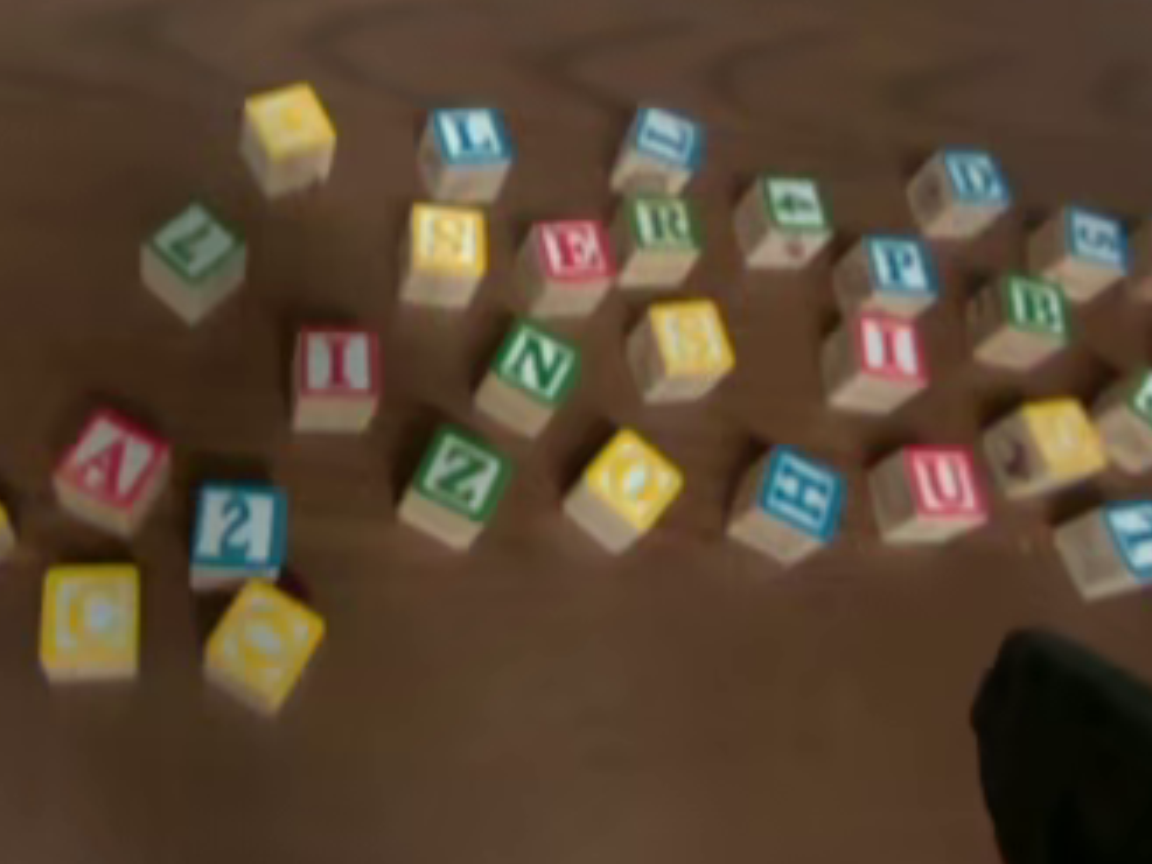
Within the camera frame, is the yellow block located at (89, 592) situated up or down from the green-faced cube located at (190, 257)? down
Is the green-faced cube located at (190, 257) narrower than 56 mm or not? Yes
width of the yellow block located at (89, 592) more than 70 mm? No
